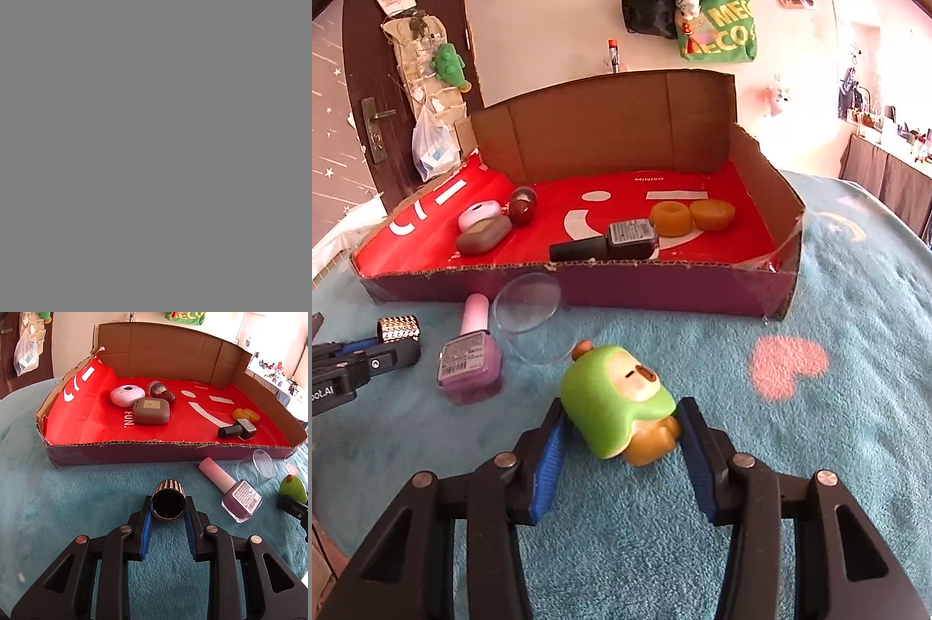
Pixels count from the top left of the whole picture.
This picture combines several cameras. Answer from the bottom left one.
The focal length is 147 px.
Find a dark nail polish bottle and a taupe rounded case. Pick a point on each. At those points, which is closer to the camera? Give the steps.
Dark nail polish bottle: at (237, 429), depth ≈ 19.7 cm
Taupe rounded case: at (150, 410), depth ≈ 17.4 cm
Depths: 17.4 < 19.7
Answer: taupe rounded case
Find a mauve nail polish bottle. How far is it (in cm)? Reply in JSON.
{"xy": [241, 501], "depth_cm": 12.0}
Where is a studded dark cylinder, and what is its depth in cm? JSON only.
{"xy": [169, 501], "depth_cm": 10.7}
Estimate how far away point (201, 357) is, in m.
0.28
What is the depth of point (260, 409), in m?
0.26
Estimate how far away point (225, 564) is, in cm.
5.1
